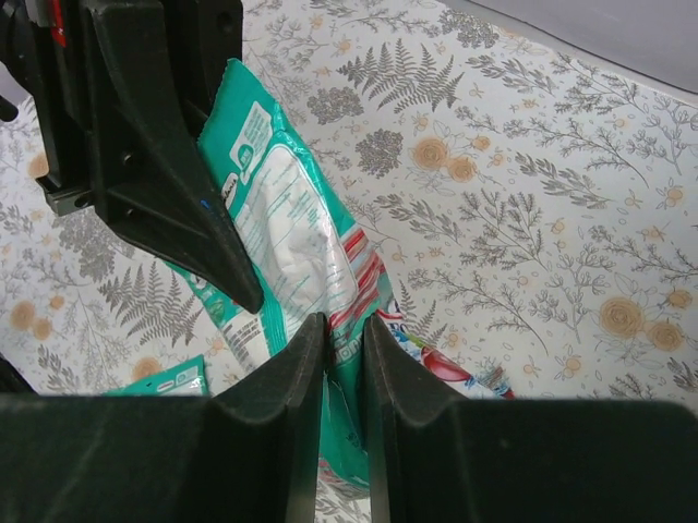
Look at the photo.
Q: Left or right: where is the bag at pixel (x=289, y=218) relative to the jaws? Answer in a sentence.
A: Aligning the TCP with the bag at pixel (x=289, y=218) requires a shift to the left.
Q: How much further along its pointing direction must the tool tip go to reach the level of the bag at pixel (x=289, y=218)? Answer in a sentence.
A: Measured along the approach axis, the fingertips are short of the bag at pixel (x=289, y=218) by 26 mm.
